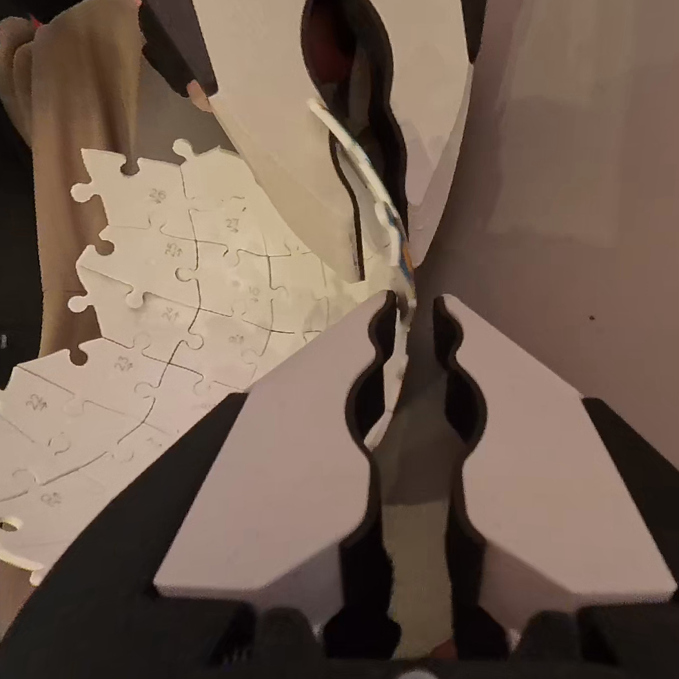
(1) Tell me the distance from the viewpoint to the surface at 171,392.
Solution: About 181mm from the camera.
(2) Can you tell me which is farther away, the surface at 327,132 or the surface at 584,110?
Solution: I'd go with the surface at 584,110.
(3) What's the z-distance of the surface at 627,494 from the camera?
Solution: The surface at 627,494 sits about 70mm away.
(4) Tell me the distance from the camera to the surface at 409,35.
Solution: Somewhere near 128mm.
